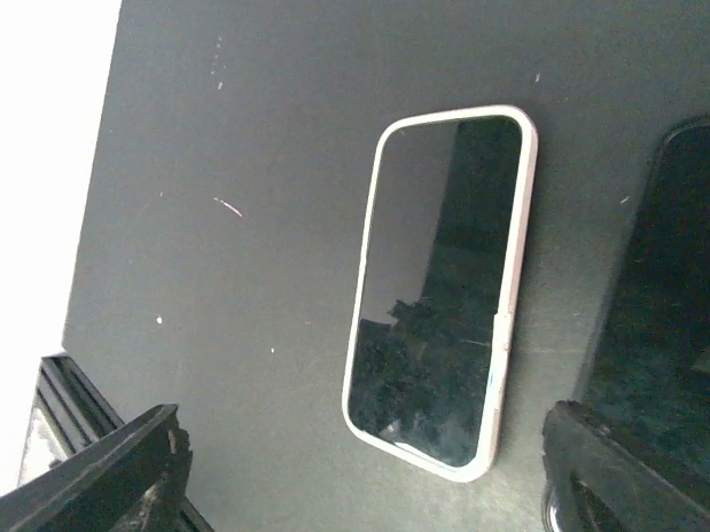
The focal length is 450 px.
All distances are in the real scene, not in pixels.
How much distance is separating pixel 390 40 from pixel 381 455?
21.3 cm

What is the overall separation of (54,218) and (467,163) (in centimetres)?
59.1

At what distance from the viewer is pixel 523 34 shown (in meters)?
0.189

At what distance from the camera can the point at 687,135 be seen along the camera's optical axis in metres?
0.138

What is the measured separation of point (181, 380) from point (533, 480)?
275 mm

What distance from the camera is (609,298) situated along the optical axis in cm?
14.7

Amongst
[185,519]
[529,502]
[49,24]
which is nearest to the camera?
[529,502]

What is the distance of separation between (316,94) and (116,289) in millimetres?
315

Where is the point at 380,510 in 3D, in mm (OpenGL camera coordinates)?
(12, -118, -213)

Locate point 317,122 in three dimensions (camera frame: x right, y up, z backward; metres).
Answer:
(-0.023, 0.087, -0.271)

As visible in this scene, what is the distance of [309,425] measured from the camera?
9.88 inches

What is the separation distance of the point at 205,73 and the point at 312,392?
27.9 cm

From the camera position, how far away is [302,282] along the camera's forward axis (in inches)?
10.48

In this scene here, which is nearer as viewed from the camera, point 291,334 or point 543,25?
point 543,25

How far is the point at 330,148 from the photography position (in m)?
0.261

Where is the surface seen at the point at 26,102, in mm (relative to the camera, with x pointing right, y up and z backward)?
(-398, 198, -539)

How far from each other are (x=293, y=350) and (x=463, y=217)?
13.2cm

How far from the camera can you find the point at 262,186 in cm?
30.3

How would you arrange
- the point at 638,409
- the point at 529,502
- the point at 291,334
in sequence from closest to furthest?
the point at 638,409 → the point at 529,502 → the point at 291,334

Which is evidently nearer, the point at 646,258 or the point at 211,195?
the point at 646,258

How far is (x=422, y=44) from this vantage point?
0.733 ft

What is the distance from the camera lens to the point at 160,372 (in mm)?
377
